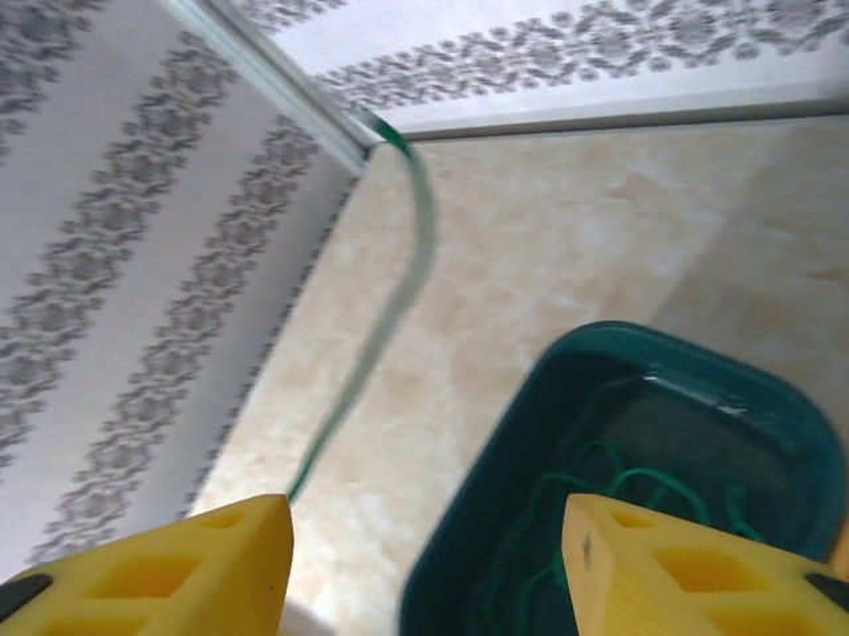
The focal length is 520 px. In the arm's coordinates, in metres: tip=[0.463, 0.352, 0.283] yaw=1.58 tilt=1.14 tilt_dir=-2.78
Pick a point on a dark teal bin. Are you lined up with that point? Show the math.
Dark teal bin: pixel (620, 394)
Spot straight below the gripper: (728, 605)
Error right in the picture ≈ -0.029 m
Error up in the picture ≈ 0.126 m
Picture right, in the arm's axes = (cos(yaw), sin(yaw)) = (cos(1.58), sin(1.58)) = (-0.009, 1.000)
Picture up, in the arm's axes = (-sin(yaw), cos(yaw)) = (-1.000, -0.009)
Move = error right × picture right + error up × picture up = -0.029 × (-0.009, 1.000) + 0.126 × (-1.000, -0.009) = (-0.126, -0.030) m
Goal = tip + move = (0.463, 0.352) + (-0.126, -0.030) = (0.337, 0.322) m
Length of the move = √((-0.126)² + (-0.030)²) = 0.130 m
Lined up (within 0.02 m)? 0.130 ≥ 0.02, so no
